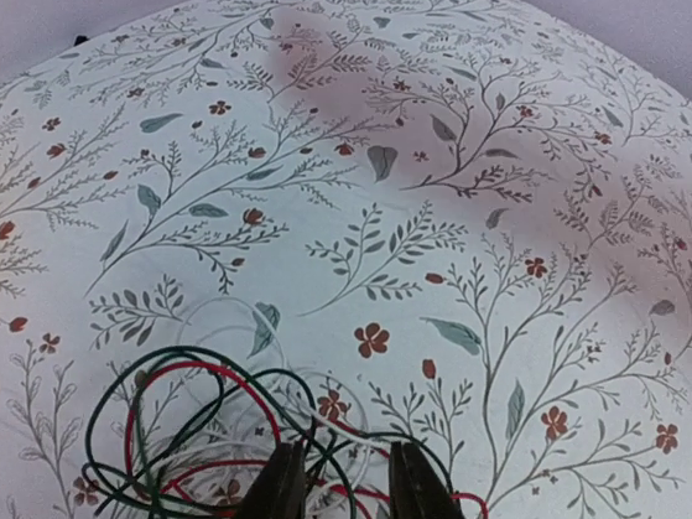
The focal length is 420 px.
Need the farther of point 374,291 and point 518,484 from the camera.
Answer: Point 374,291
Report the point-to-point distance between point 354,50 and point 518,484. Measure in meters. Roughly is fine.
Answer: 0.35 m
Based on this photo, what's the distance between point 249,392 and point 374,291? Measure in meters. Roughly is fine.
Answer: 0.08 m
Say whether point 354,50 sits closer to the lens than point 358,187 does.
Answer: No
Length of the straight line joining point 422,314 and point 358,187? Measure in meters. Roughly is fine.
Answer: 0.09 m
Which is nearer to the camera, would you say: point 26,200 or point 249,392?
Answer: Point 249,392
How far is point 422,314 from where the picture was taken? Measure in meters. Roughly is fine.
Answer: 0.20 m
